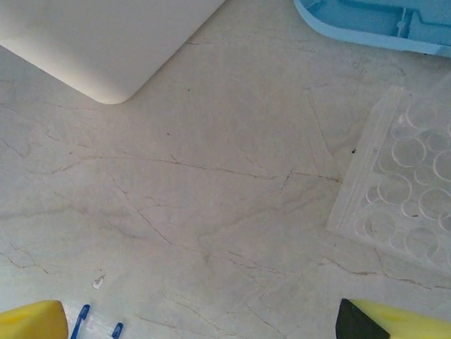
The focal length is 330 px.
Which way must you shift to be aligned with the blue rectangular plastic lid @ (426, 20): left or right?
Right, I think.
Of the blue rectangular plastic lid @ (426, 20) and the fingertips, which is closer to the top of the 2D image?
The blue rectangular plastic lid @ (426, 20) is closer to the top edge than the fingertips.
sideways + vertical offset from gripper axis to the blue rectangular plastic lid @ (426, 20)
Move 0.128 meters to the right and 0.077 meters up.
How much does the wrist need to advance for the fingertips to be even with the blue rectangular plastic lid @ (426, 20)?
Something like 0.143 meters.
